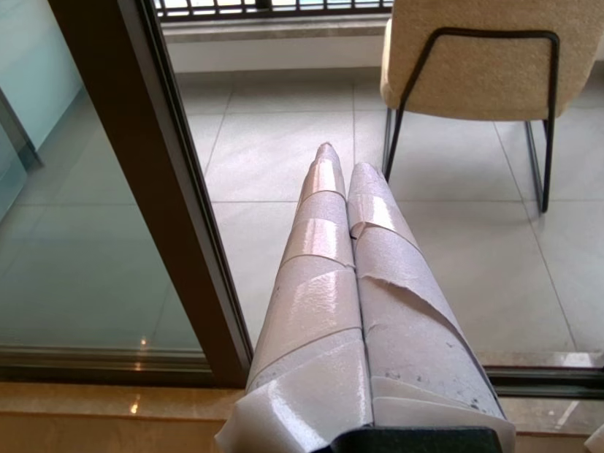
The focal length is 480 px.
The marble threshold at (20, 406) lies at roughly 1.22 meters from the camera.
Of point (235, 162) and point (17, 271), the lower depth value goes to point (17, 271).
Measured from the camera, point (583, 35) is 1.17 meters away.
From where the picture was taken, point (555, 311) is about 1.37 meters away.
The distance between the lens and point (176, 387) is 1.23 meters.
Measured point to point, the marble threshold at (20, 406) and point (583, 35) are 1.71 meters apart.
